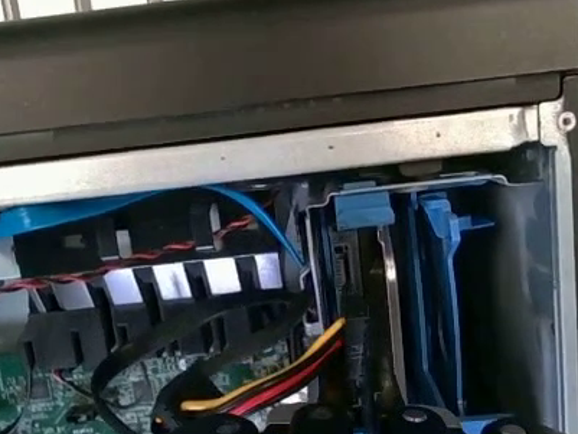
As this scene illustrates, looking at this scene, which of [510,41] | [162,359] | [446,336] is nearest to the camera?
[510,41]

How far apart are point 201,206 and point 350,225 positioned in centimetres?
7.8

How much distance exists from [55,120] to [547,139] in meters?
0.13

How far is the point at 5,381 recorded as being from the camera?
0.33 meters

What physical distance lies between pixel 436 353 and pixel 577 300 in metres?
0.07

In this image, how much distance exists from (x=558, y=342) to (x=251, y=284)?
0.387ft

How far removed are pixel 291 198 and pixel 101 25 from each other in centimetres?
9.4

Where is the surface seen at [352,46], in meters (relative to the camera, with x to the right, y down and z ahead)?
(0.016, -0.043, 0.144)

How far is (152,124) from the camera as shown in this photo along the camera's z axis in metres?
0.15

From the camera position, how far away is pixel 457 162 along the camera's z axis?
166mm

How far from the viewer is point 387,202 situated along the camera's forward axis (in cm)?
16.4

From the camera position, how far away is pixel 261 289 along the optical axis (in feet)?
0.76

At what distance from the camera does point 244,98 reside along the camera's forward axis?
14.7 cm

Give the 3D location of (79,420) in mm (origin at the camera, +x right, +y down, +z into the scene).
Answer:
(-118, 115, 323)

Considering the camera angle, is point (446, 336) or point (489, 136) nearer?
point (489, 136)

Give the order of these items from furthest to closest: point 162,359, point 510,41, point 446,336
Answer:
point 162,359
point 446,336
point 510,41

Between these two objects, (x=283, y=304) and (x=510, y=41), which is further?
(x=283, y=304)

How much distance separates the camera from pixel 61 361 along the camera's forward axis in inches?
9.60

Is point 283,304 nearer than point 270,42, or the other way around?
point 270,42

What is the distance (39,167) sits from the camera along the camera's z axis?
0.15 m

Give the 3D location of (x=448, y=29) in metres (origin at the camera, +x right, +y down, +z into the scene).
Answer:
(0.041, -0.048, 0.142)

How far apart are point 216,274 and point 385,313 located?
8.1 centimetres

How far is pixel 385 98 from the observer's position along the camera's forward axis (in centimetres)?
14.6
